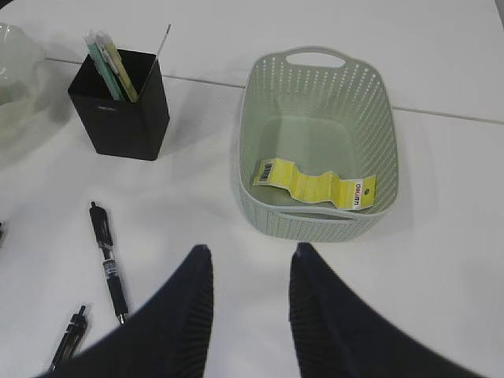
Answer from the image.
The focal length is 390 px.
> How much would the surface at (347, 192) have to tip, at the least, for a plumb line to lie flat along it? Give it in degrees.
About 75 deg
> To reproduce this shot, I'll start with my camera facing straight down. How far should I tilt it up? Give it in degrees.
About 31 deg
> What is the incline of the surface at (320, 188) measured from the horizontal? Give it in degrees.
About 35 deg
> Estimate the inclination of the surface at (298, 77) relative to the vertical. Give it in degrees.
About 10 deg
